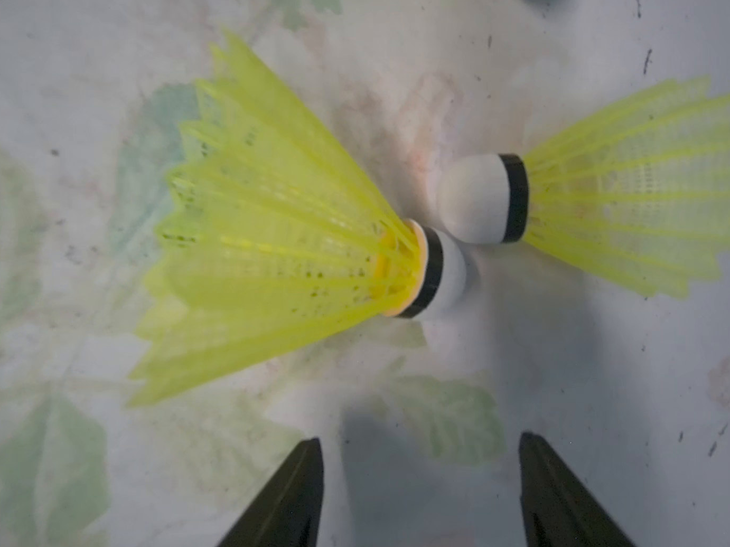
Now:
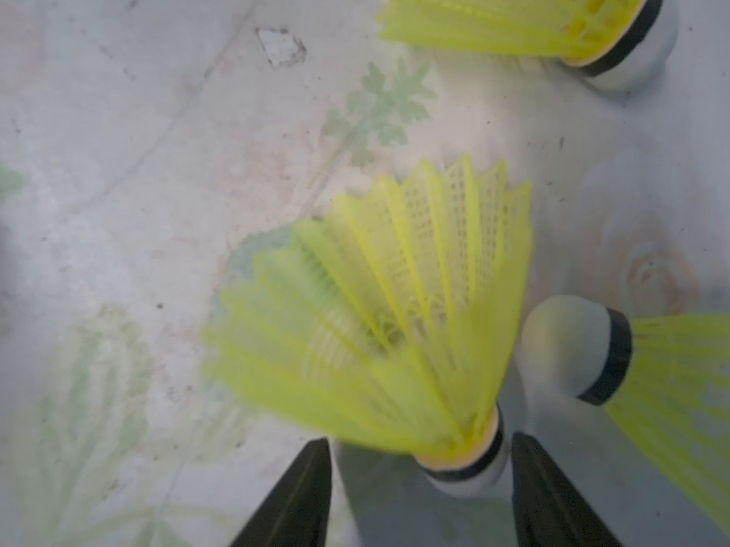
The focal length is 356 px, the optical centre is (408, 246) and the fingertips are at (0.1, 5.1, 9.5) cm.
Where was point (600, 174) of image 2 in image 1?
[523, 78]
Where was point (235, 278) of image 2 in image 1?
[150, 131]
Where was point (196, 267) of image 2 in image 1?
[100, 112]
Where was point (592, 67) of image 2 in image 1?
out of view
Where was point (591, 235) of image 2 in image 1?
[513, 134]
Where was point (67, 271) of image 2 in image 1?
out of view
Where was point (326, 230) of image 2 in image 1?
[256, 93]
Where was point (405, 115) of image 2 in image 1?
out of view
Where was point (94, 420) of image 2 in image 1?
out of view
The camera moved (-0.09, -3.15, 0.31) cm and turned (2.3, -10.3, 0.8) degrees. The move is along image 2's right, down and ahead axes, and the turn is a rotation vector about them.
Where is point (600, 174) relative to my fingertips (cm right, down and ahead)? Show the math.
In image 1: (523, 78)
Lens distortion: small
Corrected for the turn = (523, 78) rotated by (-2.3, 10.3, -0.8) degrees = (593, 81)
Parallax in y = 81 - 174 = -93 px
Pixels from centre = 81 - 246 = -165 px
Depth = (focal length × move down - pixels from centre × move ahead) / parallax = (356 × (-3.15) - (-165) × 0.31) / (-93) = (-1121.4 - (-51.15)) / (-93) = -1070.25 / (-93) = 11.5 cm
Right of the camera = (x - centre x) × depth / focal length = (600 - 408) × 11.5 / 356 = 6.2 cm
Down from the camera = (y - centre y) × depth / focal length = (174 - 246) × 11.5 / 356 = -2.3 cm
From the fingertips = (right, down, depth) - fingertips = (6.2, -2.3, 11.5) - (0.1, 5.1, 9.5) = (6.1, -7.4, 2.0) cm
Would the fingertips close on that exact spot? no
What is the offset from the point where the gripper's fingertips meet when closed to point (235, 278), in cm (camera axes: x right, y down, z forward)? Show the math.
In image 1: (150, 131)
Lens distortion: small
Corrected for the turn = (150, 131) rotated by (-2.3, 10.3, -0.8) degrees = (238, 160)
Parallax in y = 160 - 278 = -118 px
Pixels from centre = 160 - 246 = -86 px
Depth = (focal length × move down - pixels from centre × move ahead) / parallax = (356 × (-3.15) - (-86) × 0.31) / (-118) = (-1121.4 - (-26.66)) / (-118) = -1094.74 / (-118) = 9.3 cm
Right of the camera = (x - centre x) × depth / focal length = (235 - 408) × 9.3 / 356 = -4.5 cm
Down from the camera = (y - centre y) × depth / focal length = (278 - 246) × 9.3 / 356 = 0.8 cm
From the fingertips = (right, down, depth) - fingertips = (-4.5, 0.8, 9.3) - (0.1, 5.1, 9.5) = (-4.6, -4.3, -0.2) cm
Would the fingertips close on that exact spot? no
